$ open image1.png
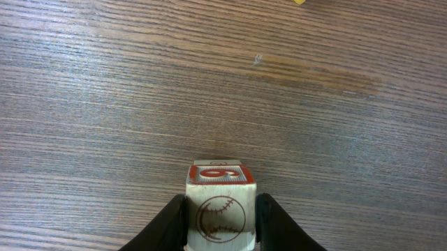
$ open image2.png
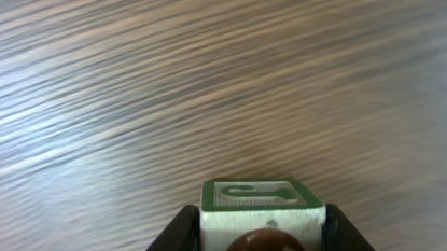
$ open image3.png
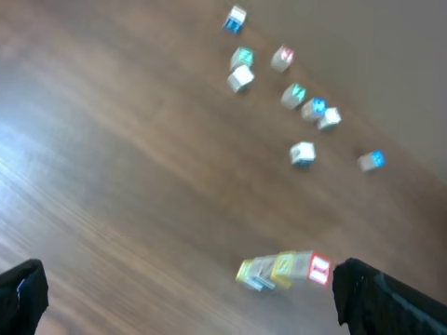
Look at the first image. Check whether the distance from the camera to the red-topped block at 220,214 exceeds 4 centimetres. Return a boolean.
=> True
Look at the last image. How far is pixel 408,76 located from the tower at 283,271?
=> The distance is about 47.7 centimetres.
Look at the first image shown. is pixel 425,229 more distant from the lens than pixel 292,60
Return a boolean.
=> True
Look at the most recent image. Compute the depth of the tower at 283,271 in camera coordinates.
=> Its depth is about 37.0 centimetres.
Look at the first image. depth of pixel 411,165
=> 16.4 centimetres.
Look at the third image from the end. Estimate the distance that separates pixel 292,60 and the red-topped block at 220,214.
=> Roughly 10.7 centimetres in a straight line.
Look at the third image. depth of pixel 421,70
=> Approximately 59.4 centimetres.
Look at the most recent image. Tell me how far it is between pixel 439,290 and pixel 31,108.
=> I get 81.9 centimetres.
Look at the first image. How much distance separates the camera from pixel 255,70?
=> Pixel 255,70 sits about 14.7 centimetres away.
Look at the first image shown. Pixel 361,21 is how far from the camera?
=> 14.9 centimetres, roughly.
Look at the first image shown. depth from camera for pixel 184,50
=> 14.2 centimetres or so.
